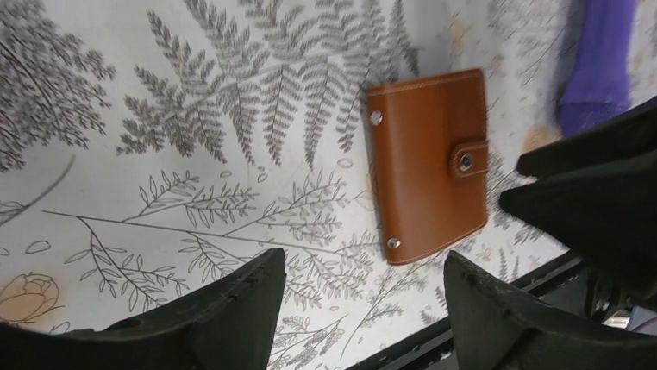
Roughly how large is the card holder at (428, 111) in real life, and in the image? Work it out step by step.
Physical size ≈ 10.2 cm
Edges: (424, 79), (441, 248)
Size in pixels = √((441 - 424)² + (248 - 79)²) = 170 px
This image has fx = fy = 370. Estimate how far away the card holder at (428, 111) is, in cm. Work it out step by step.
Depth = focal length · physical size / size in pixels = 370 · 10.2 / 170 = 22.2 cm
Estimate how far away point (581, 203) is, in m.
0.172
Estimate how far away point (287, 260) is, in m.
0.192
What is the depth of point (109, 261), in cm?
14.7
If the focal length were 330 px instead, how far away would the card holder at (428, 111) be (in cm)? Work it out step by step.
Depth = focal length · physical size / size in pixels = 330 · 10.2 / 170 = 19.8 cm
